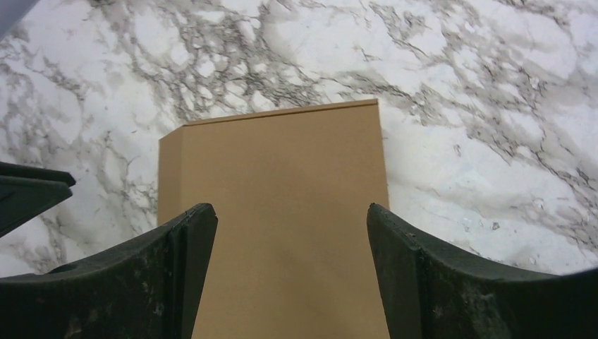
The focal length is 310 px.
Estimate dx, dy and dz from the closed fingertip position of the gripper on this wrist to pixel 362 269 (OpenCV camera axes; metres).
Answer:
(0.054, 0.058, 0.090)

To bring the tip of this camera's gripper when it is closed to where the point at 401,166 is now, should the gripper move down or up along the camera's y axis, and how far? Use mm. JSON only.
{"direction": "up", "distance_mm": 24}

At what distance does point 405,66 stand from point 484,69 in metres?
0.080

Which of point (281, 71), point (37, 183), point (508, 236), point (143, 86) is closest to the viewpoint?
point (37, 183)

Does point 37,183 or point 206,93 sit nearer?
point 37,183

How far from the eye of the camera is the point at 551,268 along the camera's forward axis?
0.271 m

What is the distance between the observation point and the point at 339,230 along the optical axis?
0.248 meters

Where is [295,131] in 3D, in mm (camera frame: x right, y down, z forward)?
(-5, -35, 271)

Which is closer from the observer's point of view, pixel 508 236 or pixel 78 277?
pixel 78 277

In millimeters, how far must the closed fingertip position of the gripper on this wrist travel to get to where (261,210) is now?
118

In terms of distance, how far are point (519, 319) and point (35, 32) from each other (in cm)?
60.3

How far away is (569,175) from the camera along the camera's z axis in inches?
11.13

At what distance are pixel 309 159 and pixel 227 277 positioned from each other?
12.2cm

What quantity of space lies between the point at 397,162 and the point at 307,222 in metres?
0.121

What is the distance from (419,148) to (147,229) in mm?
309

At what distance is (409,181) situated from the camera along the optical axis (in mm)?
306

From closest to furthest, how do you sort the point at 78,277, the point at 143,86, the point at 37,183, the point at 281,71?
the point at 78,277, the point at 37,183, the point at 281,71, the point at 143,86

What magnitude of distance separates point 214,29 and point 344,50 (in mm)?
166

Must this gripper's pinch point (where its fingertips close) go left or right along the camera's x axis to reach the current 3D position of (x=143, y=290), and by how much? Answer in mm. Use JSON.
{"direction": "left", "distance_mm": 38}

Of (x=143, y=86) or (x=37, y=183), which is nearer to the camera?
(x=37, y=183)

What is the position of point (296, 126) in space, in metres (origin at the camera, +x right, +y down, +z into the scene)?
(-0.004, -0.040, 0.271)

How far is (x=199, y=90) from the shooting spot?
0.367 metres

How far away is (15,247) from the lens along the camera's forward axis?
1.210ft

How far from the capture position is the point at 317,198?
0.256 meters

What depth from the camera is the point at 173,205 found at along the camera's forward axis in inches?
11.26

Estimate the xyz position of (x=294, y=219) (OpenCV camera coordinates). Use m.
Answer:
(-0.005, 0.040, 0.256)

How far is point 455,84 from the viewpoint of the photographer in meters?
0.317
